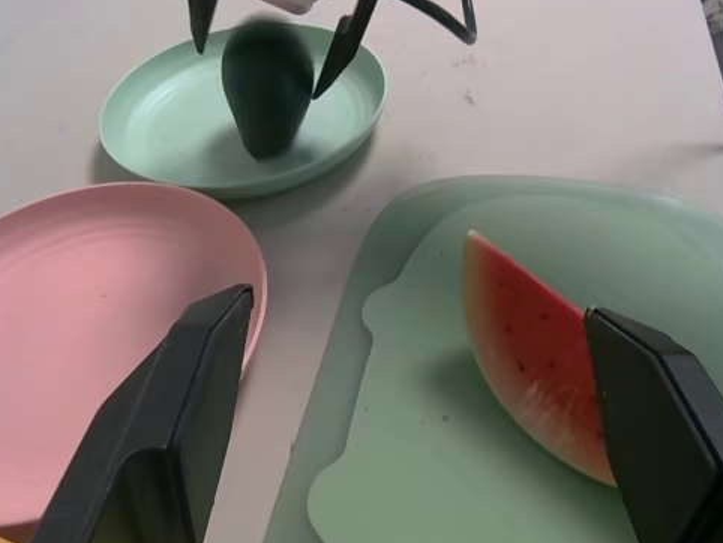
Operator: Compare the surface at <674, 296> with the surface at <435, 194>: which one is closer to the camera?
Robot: The surface at <674, 296>
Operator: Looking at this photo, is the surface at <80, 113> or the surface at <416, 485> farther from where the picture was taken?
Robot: The surface at <80, 113>
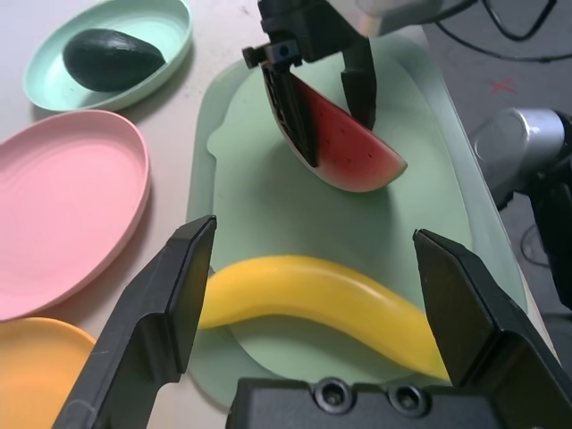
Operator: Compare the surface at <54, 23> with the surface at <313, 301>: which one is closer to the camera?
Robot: The surface at <313, 301>
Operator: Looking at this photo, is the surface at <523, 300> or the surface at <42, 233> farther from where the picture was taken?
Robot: The surface at <42, 233>
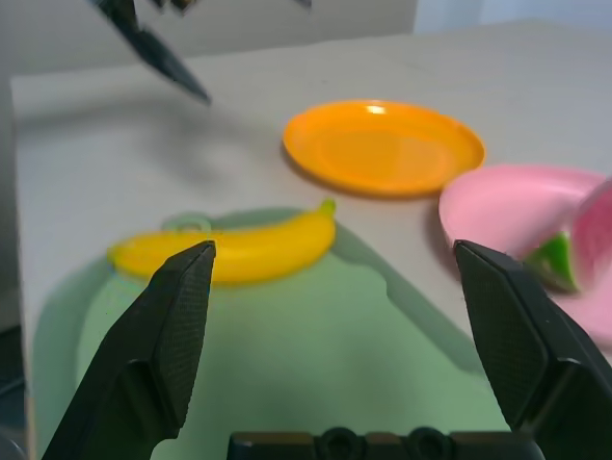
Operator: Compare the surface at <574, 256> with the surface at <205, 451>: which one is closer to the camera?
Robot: The surface at <205, 451>
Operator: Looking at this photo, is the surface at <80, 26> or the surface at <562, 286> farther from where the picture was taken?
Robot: The surface at <80, 26>
